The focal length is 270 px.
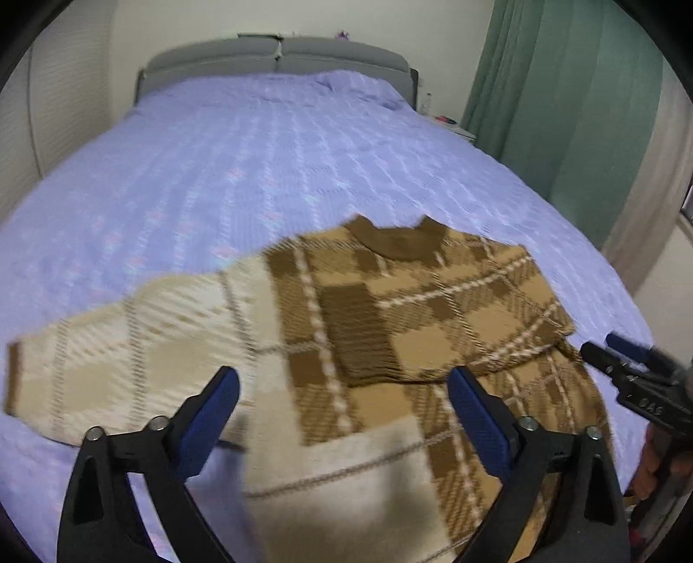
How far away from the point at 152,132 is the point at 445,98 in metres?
2.105

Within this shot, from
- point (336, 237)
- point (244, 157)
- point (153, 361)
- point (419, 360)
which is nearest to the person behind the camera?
point (153, 361)

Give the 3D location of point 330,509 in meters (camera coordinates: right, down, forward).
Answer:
(-0.008, 0.134, 0.126)

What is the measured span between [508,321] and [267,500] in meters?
0.275

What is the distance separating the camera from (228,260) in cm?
23.7

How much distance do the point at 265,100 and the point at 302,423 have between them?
109.5 cm

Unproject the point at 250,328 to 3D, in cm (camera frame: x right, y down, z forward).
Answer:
(-6.9, 2.5, 19.2)

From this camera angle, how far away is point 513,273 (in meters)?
0.290

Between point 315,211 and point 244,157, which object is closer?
point 315,211

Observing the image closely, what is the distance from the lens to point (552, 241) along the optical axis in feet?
1.356

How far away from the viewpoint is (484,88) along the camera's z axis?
4.464 feet

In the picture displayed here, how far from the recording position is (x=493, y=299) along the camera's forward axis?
0.872 feet

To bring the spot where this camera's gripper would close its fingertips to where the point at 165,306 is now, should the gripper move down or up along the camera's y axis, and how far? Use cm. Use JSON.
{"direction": "up", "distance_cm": 2.5}

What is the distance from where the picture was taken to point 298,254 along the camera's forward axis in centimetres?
24.4

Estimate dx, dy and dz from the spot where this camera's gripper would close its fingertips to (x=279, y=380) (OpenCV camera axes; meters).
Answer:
(-0.043, 0.023, 0.041)

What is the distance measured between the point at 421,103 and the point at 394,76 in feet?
1.640

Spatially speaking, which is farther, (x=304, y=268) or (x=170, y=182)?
(x=170, y=182)

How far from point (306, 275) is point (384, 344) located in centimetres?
8.9

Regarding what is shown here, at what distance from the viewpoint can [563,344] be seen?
239mm

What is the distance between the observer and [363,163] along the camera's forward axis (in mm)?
433

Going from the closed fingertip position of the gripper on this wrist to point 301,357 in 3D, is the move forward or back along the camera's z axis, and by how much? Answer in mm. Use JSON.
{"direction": "forward", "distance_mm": 55}

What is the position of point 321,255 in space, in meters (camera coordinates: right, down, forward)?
(-0.020, -0.037, 0.250)

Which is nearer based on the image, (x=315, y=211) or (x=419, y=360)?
(x=419, y=360)

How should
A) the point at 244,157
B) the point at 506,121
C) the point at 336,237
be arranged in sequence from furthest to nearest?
the point at 506,121
the point at 244,157
the point at 336,237

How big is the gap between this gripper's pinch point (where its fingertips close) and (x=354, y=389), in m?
0.060

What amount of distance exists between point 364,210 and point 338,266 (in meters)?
0.114

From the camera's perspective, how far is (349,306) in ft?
0.736
